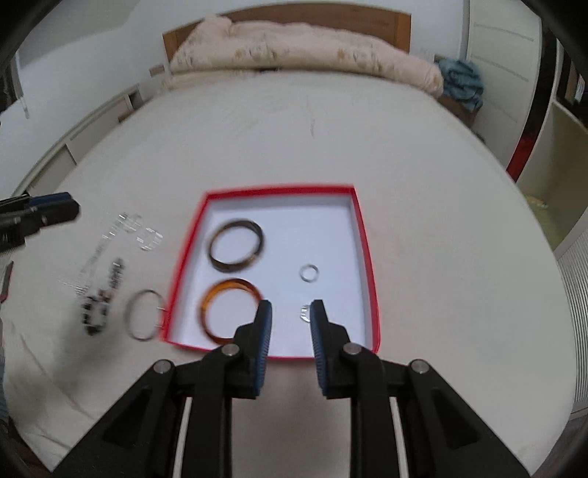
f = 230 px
- distance camera to the point at <483, 288> (cm): 22.4
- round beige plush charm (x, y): No round beige plush charm visible.
- red box position in the image: <362, 239>
